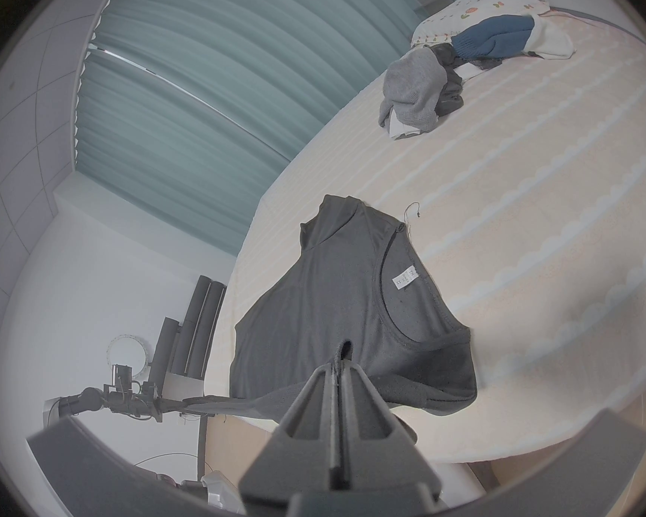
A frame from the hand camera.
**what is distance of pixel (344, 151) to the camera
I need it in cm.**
Estimated at 60.8 cm.

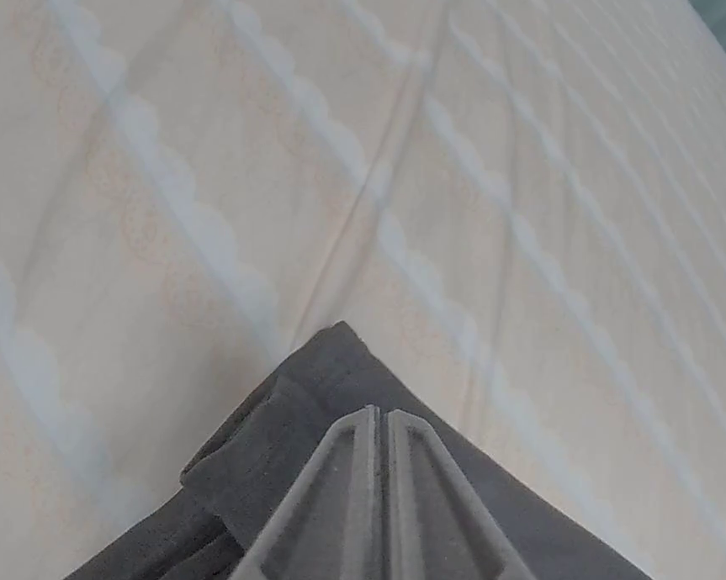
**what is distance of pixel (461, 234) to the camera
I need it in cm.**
Estimated at 21.8 cm.

